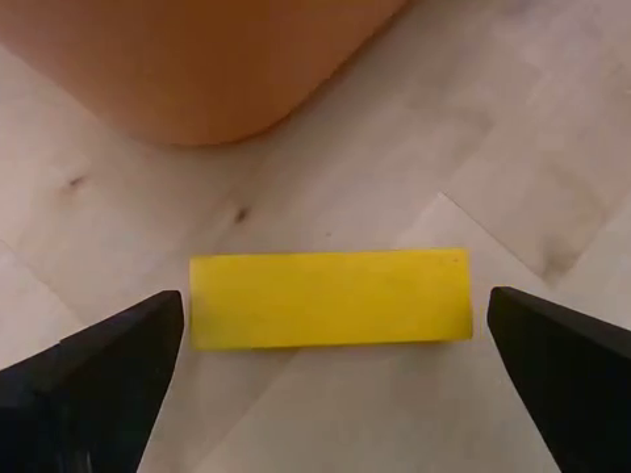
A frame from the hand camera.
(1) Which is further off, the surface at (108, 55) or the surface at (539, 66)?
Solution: The surface at (539, 66).
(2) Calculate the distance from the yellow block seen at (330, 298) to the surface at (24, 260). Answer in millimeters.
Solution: ~87 mm.
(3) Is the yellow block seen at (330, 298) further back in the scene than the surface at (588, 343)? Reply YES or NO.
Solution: YES.
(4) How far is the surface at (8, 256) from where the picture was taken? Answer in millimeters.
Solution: ~115 mm.
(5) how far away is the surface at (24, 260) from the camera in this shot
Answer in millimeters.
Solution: ~115 mm.
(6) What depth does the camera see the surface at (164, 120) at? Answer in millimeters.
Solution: ~103 mm.
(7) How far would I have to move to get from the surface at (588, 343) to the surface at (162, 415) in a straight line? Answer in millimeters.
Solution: ~102 mm.
